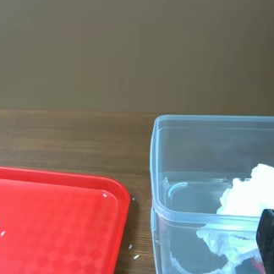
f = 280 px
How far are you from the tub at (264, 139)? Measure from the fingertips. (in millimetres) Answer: 329 millimeters
